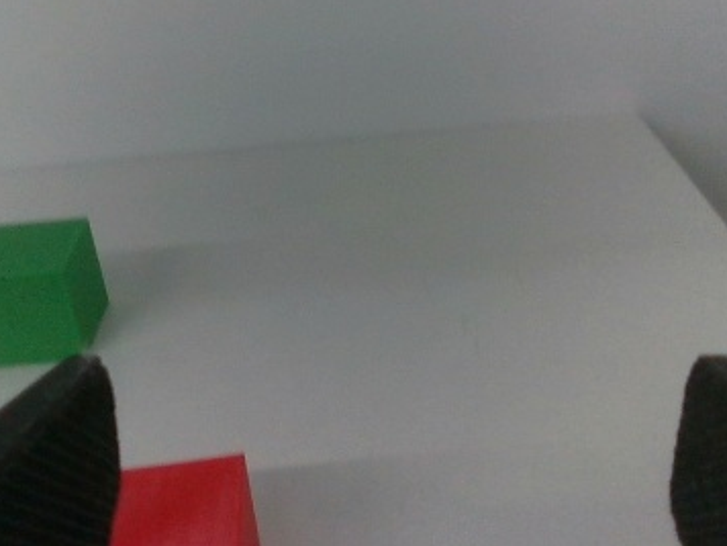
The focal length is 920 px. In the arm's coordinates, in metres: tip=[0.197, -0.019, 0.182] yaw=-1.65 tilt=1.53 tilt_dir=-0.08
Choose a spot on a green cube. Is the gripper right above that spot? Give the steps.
Green cube: at (31, 293)
Where the gripper would land: below the image
Gap right in the image ≈ -0.163 m
Gap up in the image ≈ 0.276 m
Image right, in the arm's axes = (cos(yaw), sin(yaw)) = (cos(-1.65), sin(-1.65)) = (-0.079, -0.997)
Image up, in the arm's axes = (-sin(yaw), cos(yaw)) = (0.997, -0.079)
Move = gap right · image right + gap up · image up = -0.163 · (-0.079, -0.997) + 0.276 · (0.997, -0.079) = (0.288, 0.141) m
Goal = tip + move = (0.197, -0.019) + (0.288, 0.141) = (0.485, 0.122) m
Length of the move = √(0.288² + 0.141²) = 0.321 m
Lined up (within 0.02 m)? 0.321 ≥ 0.02, so no
